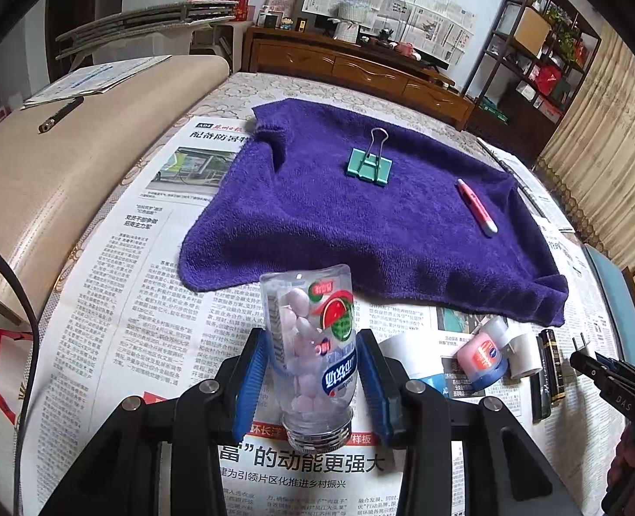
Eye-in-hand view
Query: Let me check the distance from pixel (372, 149) to pixel (182, 57). I need it in m.
Result: 0.378 meters
Query: Depth estimate for pixel (357, 413), please. I need it in m.
Result: 0.129 meters
Query: Does pixel (324, 405) lie beyond 0.2 meters of the camera?
Result: no
Query: Between pixel (182, 57) and pixel (157, 78), which is nearer the lens?
Result: pixel (157, 78)
Query: Work out which of pixel (372, 149) and pixel (203, 391) is closer to the camera.
Result: pixel (203, 391)
Query: How far apart are pixel (417, 195) and pixel (357, 413) in real space, point to point in m?
Result: 0.212 meters
